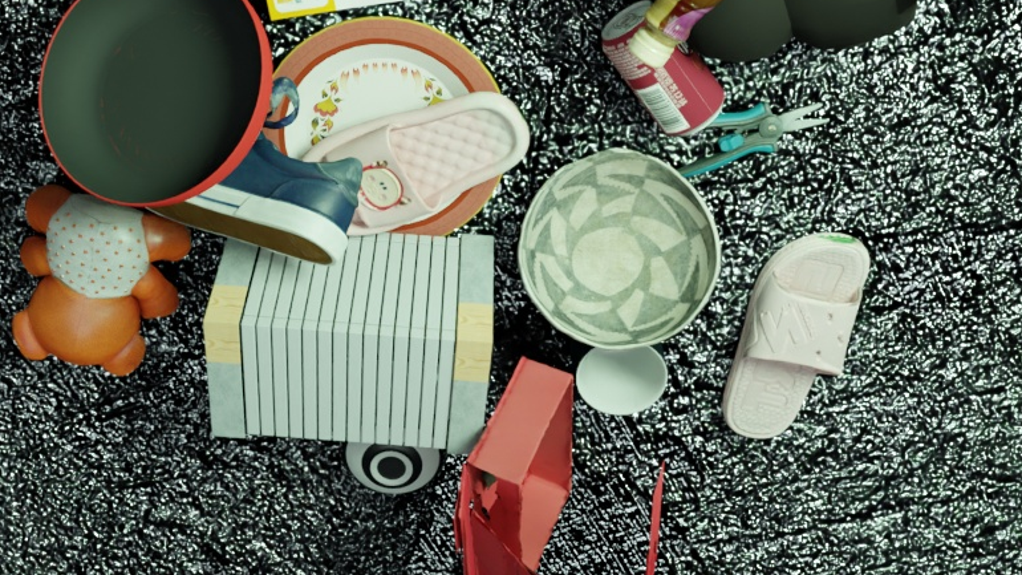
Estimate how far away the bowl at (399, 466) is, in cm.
124.1
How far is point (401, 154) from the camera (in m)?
1.061
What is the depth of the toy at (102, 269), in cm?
117.1
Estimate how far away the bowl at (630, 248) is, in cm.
111.3
